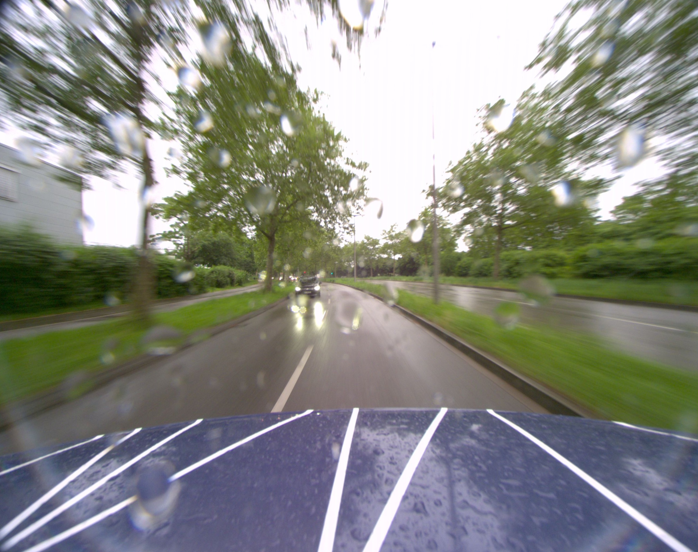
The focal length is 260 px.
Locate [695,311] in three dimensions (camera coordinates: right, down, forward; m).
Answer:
(10.51, 1.07, 7.58)

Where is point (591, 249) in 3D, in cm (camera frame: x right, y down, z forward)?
(2162, -235, 2261)

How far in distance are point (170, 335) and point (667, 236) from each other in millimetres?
36492

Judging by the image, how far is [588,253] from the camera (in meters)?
22.6

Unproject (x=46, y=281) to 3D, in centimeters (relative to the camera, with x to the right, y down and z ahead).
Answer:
(-1244, 23, 1114)

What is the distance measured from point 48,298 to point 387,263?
2819 inches

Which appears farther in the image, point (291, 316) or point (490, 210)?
point (490, 210)

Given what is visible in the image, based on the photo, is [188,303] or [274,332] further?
[188,303]

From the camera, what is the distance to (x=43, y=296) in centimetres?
1127

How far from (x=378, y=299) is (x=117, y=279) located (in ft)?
48.1

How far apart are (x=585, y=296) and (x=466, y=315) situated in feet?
28.8

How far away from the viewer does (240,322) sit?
32.4 feet

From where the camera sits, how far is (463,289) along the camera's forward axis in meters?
20.5

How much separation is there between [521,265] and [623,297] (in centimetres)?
2186

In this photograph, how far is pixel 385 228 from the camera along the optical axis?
55.3 meters

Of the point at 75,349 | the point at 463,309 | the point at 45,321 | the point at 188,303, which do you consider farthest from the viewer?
the point at 188,303

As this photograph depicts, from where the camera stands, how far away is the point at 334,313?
11.2 meters

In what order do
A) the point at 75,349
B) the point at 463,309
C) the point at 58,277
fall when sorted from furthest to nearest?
1. the point at 58,277
2. the point at 463,309
3. the point at 75,349

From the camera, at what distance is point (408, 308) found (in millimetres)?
9807

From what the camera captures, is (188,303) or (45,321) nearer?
(45,321)

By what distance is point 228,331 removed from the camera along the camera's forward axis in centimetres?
870

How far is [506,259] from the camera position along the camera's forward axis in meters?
32.4

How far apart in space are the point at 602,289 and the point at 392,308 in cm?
977
